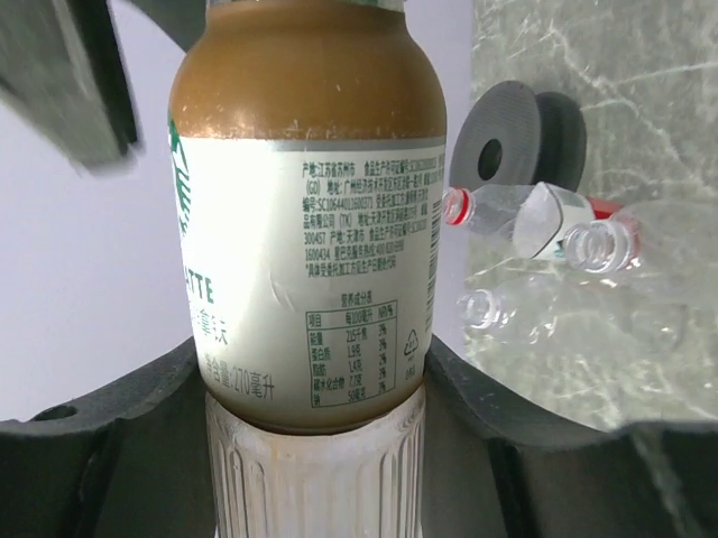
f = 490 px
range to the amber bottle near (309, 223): 3.0 in
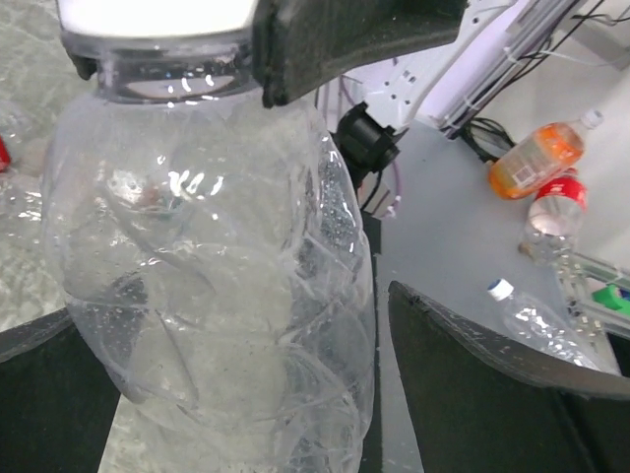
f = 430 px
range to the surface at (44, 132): 19.9 in
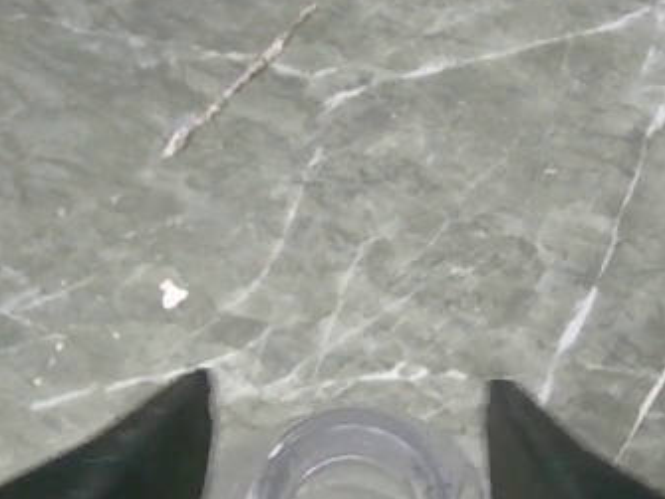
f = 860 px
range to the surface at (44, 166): 15.1 in
